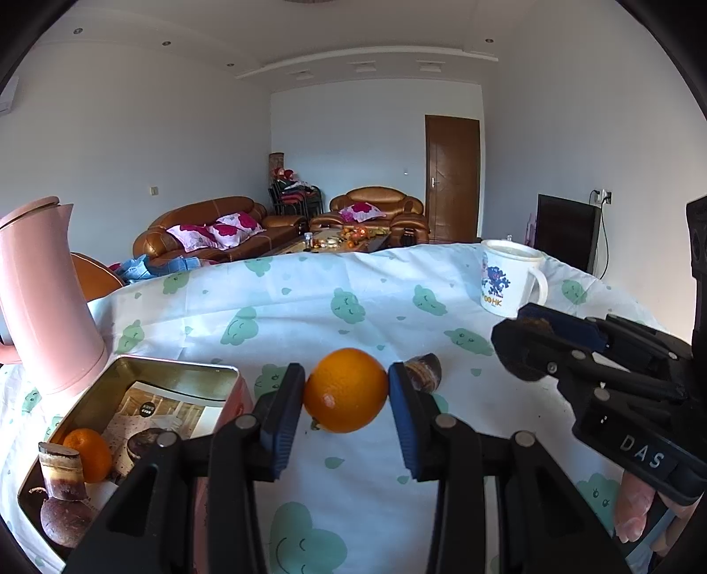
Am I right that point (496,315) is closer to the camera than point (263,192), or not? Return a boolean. True
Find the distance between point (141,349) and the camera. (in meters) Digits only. 0.27
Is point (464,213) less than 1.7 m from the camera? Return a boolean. False
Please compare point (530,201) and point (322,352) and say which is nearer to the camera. point (322,352)
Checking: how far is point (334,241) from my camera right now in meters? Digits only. 2.04
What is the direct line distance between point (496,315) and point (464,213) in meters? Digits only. 4.12
